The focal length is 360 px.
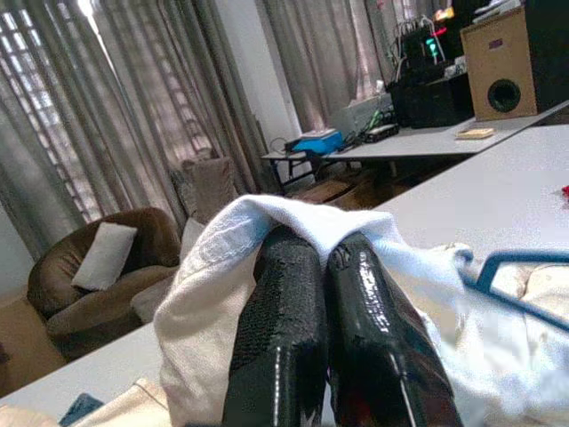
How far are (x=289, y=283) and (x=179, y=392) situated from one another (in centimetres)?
6.8

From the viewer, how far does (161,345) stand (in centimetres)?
11.4

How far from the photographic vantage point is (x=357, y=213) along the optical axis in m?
0.101

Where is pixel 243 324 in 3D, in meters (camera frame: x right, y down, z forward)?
(-0.008, 0.020, 0.066)

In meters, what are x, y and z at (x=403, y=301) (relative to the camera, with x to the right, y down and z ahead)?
(0.022, 0.017, 0.069)

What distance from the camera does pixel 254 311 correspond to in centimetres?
6.7

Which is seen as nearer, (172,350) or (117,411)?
(172,350)

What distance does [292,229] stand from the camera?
0.091 meters

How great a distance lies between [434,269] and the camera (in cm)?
11.6

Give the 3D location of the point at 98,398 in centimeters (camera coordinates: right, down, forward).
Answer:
(-27.1, 26.4, 51.2)

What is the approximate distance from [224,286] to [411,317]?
5.7 cm

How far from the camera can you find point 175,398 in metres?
0.111

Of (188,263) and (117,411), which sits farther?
(117,411)

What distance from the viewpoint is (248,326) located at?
0.213 feet

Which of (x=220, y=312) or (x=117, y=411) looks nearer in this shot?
(x=220, y=312)

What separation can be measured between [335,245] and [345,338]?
2.7cm

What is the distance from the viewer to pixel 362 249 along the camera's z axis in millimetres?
80

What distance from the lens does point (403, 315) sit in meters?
0.065

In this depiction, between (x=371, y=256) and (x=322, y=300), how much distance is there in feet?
0.055

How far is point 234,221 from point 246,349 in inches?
1.71

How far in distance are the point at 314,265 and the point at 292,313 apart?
0.61 inches
